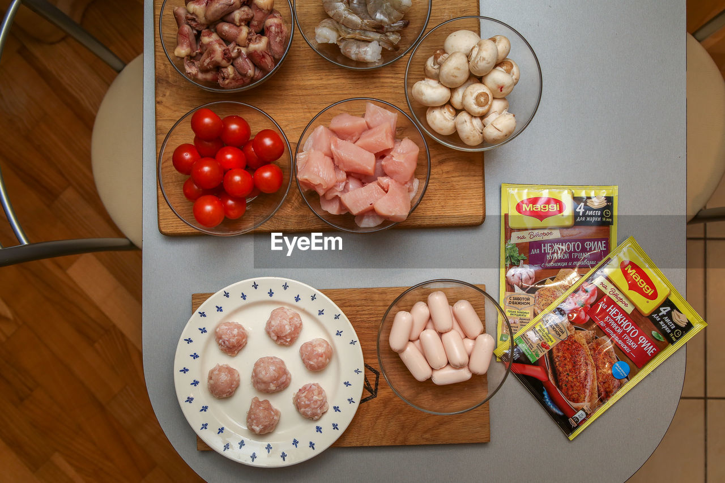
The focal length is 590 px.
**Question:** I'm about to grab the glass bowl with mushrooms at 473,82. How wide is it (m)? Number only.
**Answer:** 0.144

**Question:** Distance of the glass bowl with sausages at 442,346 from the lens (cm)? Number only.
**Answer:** 63.4

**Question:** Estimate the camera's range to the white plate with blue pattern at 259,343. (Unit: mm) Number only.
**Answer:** 670

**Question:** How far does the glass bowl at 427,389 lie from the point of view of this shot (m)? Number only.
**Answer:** 0.649

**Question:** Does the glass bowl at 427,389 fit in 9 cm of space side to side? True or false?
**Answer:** False.

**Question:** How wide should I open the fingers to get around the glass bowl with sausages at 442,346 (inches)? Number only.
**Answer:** 5.7

